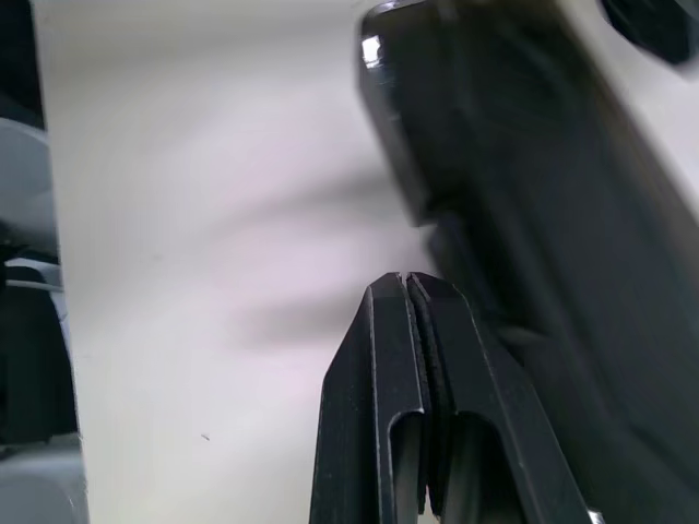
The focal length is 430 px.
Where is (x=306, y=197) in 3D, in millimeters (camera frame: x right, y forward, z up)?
(-14, 154, 23)

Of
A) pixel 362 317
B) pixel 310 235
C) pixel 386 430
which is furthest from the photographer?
pixel 310 235

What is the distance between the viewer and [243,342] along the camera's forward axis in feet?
0.468

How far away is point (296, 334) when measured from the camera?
5.64 inches

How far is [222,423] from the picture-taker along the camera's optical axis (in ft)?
0.438

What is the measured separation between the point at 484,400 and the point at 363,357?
1.9 cm

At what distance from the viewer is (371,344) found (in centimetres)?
6.7

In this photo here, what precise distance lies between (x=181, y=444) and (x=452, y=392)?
105mm

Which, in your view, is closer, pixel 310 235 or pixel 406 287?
pixel 406 287

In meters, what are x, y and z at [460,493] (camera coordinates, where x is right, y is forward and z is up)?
(0.017, 0.061, -0.033)

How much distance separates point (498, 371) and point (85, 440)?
13.2cm

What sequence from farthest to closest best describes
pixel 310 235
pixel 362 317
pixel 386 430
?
pixel 310 235 > pixel 362 317 > pixel 386 430

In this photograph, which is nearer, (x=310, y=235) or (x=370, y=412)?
(x=370, y=412)

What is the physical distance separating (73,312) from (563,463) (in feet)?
0.497

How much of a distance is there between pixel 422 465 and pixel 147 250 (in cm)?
12.7

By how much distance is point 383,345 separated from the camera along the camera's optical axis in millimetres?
67

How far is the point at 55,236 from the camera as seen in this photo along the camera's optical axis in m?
0.155

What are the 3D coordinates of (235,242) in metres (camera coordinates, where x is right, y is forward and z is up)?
(-0.039, 0.153, 0.007)

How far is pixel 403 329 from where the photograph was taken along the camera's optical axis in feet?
0.231

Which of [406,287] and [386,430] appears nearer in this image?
[386,430]

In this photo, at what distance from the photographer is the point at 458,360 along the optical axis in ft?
0.210

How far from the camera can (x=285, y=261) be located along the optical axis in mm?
150

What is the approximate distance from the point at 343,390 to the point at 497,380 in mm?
22
